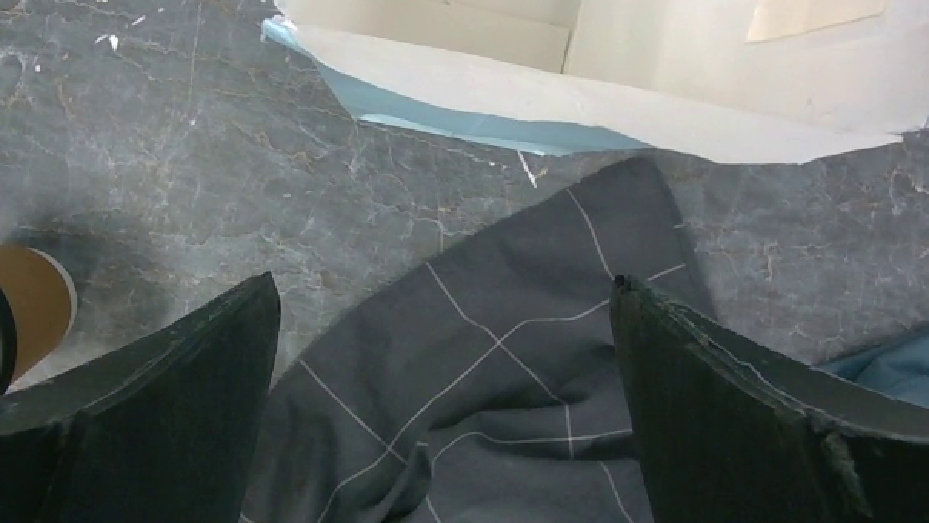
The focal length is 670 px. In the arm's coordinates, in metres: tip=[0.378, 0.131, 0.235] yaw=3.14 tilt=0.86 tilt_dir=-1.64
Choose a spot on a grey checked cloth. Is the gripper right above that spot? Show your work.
Grey checked cloth: pixel (446, 466)
Going straight down, the gripper lands at: (415, 233)
Offset right in the picture ≈ 0.014 m
Offset up in the picture ≈ -0.112 m
Picture right, in the arm's axes = (cos(yaw), sin(yaw)) = (cos(3.14), sin(3.14)) = (-1.000, 0.002)
Picture up, in the arm's axes = (-sin(yaw), cos(yaw)) = (-0.002, -1.000)
Move = offset right × picture right + offset up × picture up = 0.014 × (-1.000, 0.002) + (-0.112) × (-0.002, -1.000) = (-0.014, 0.112) m
Goal = tip + move = (0.378, 0.131) + (-0.014, 0.112) = (0.364, 0.243) m
Length of the move = √((-0.014)² + 0.112²) = 0.113 m
Lined up (within 0.02 m)? 0.113 ≥ 0.02, so no
